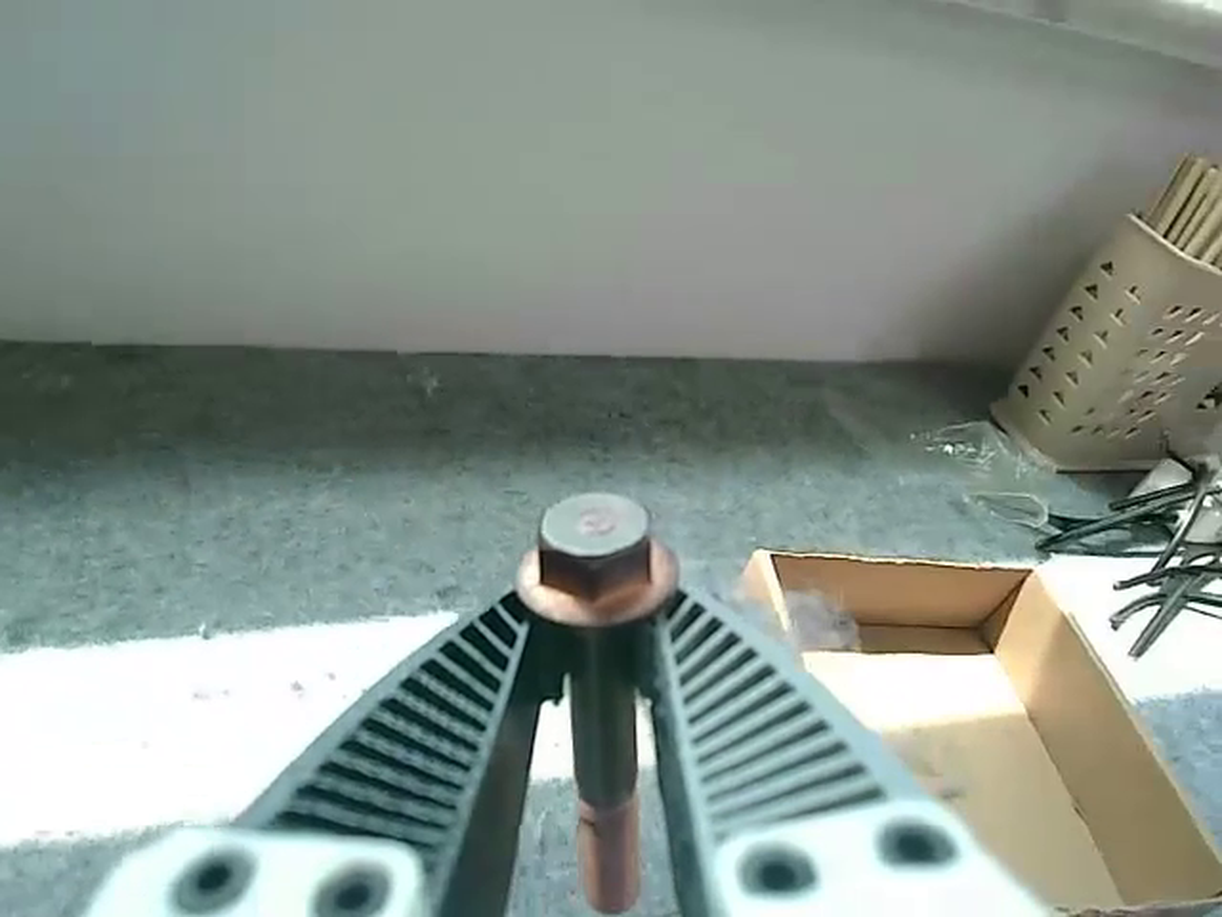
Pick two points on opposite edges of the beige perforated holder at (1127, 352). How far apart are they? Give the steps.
Real span ≈ 16.0 cm
Opposite edges: (1058, 467), (1195, 258)
Span in the image = √((1195 − 1058)² + (467 − 258)²) = 250 px
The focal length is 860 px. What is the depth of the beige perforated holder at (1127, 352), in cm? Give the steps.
Depth = focal length × real span / span in the image = 860 × 16.0 / 250 = 55.0 cm
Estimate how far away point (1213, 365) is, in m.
0.565
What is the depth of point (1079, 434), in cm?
59.0
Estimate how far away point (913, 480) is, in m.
0.536
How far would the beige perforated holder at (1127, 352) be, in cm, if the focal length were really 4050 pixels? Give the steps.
Depth = focal length × real span / span in the image = 4050 × 16.0 / 250 = 259.2 cm
